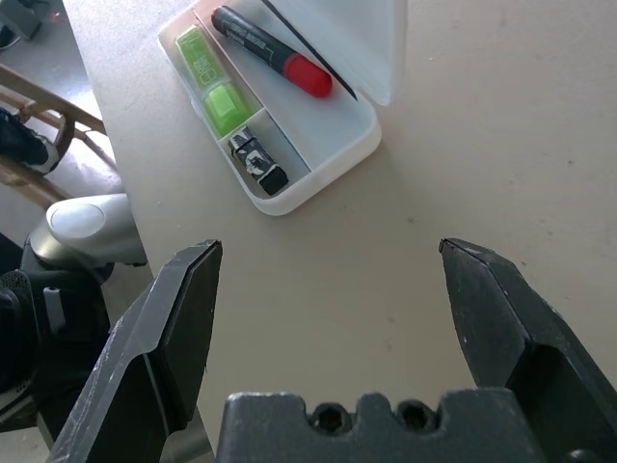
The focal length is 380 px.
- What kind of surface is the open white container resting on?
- It is resting on a plain, light greyish-beige tabletop.
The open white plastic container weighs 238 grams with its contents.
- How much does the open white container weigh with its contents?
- 238 grams
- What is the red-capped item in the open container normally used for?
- It is normally used for writing or drawing marks on surfaces.
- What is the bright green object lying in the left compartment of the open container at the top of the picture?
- A green glue stick or highlighter-like item
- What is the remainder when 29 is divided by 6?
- The remainder is 5, because 6 times 4 is 24 and 29 minus 24 is 5.
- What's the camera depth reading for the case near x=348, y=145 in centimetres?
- The camera is separated from the case near x=348, y=145 by 19.1 centimetres.
